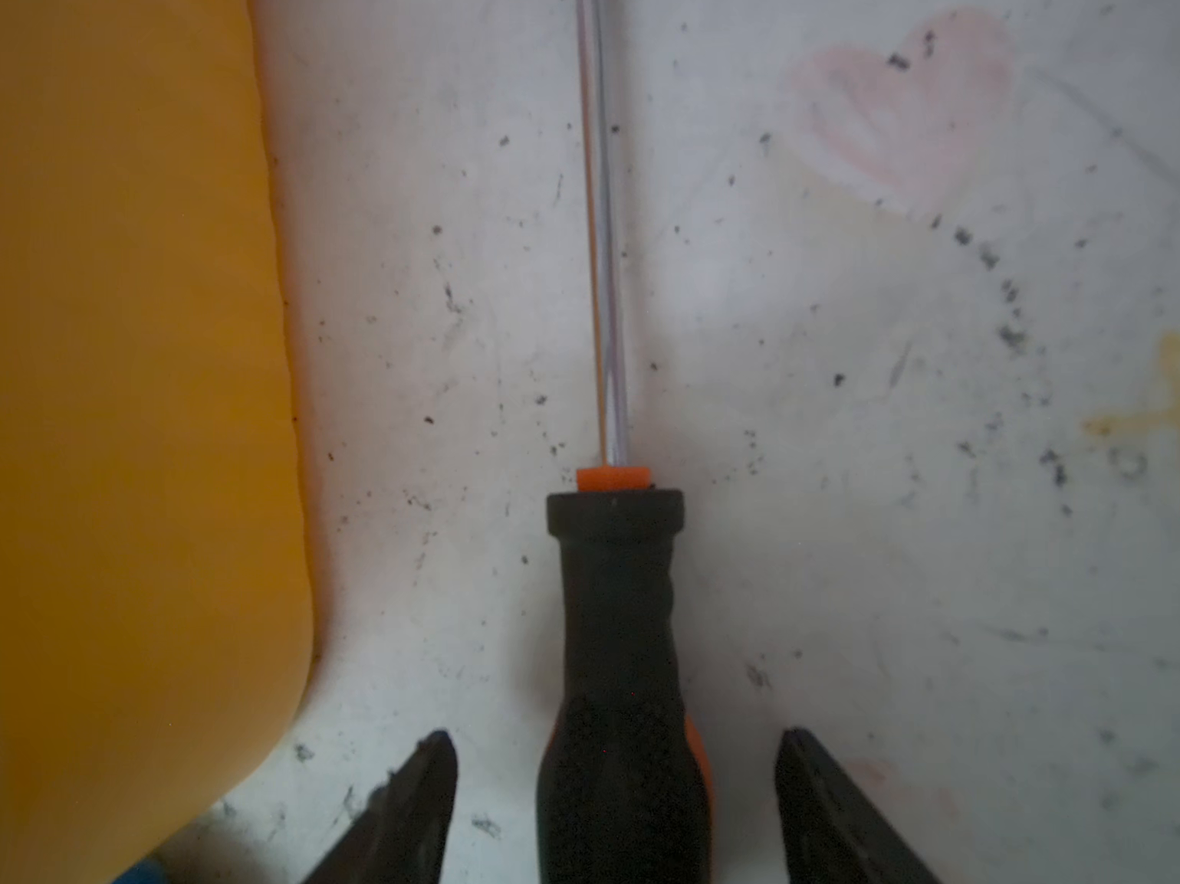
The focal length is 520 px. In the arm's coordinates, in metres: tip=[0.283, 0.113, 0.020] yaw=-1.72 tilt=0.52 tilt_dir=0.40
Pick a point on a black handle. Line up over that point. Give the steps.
Black handle: pixel (624, 793)
Where the gripper would land: (613, 752)
Gap right in the image ≈ 0.006 m
Gap up in the image ≈ 0.003 m
Image right, in the arm's axes = (cos(yaw), sin(yaw)) = (cos(-1.72), sin(-1.72)) = (-0.149, -0.989)
Image up, in the arm's axes = (-sin(yaw), cos(yaw)) = (0.989, -0.149)
Move = gap right × image right + gap up × image up = 0.006 × (-0.149, -0.989) + 0.003 × (0.989, -0.149) = (0.002, -0.006) m
Goal = tip + move = (0.283, 0.113) + (0.002, -0.006) = (0.285, 0.107) m
Distance to move = √(0.002² + (-0.006)²) = 0.006 m
Lined up to begin with (within 0.02 m)? 0.006 < 0.02, so yes
